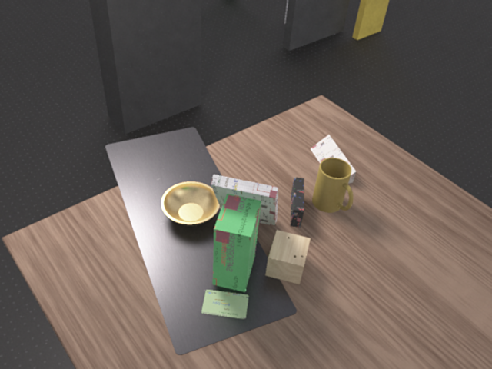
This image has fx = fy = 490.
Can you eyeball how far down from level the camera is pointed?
44 deg.
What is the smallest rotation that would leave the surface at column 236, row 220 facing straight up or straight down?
0 deg.
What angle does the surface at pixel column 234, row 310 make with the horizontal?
0 deg.
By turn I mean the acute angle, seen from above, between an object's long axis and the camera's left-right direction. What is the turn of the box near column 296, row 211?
85 deg.
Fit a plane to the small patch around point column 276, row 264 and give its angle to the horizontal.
89 deg.
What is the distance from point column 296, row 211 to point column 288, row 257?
140mm.
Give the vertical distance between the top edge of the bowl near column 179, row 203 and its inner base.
34mm.
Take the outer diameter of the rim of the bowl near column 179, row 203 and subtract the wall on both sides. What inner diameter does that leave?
122mm.
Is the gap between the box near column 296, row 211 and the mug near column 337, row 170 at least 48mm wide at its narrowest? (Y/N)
N.
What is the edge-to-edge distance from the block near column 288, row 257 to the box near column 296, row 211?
74mm.
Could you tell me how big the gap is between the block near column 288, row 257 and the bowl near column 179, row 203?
143mm.
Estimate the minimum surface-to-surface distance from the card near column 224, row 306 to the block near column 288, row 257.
62mm.
